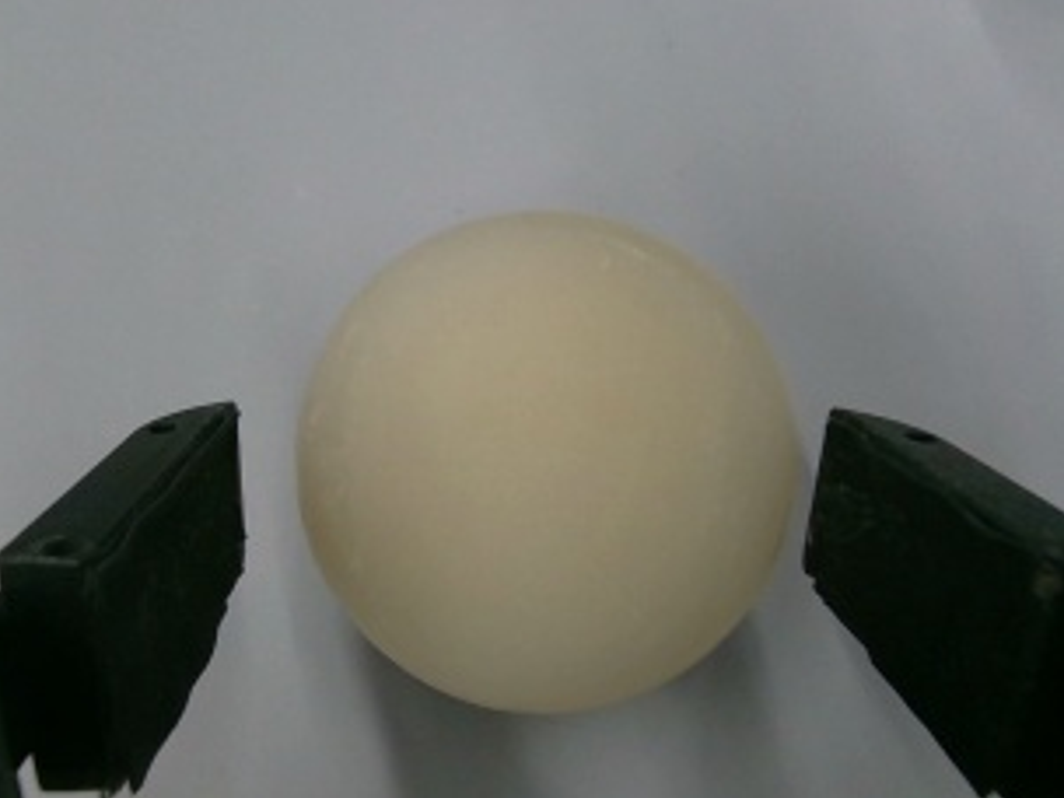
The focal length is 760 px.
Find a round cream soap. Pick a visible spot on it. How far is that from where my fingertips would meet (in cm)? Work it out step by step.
Where the fingertips would meet: pixel (510, 432), depth ~ 11.2 cm
Round cream soap: pixel (547, 435), depth ~ 10.0 cm
Ahead = object depth - fingertip depth = 10.0 - 11.2 = -1.2 cm
Right of the fingertips ~ 0.4 cm
Down from the fingertips ~ 0.0 cm
Straight-line distance = sqrt(ahead**2 + right**2 + down**2) = sqrt((-1.2)**2 + 0.4**2 + 0.0**2) = 1.3 cm
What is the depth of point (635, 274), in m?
0.107
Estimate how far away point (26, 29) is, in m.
0.157
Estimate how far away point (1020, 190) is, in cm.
13.4
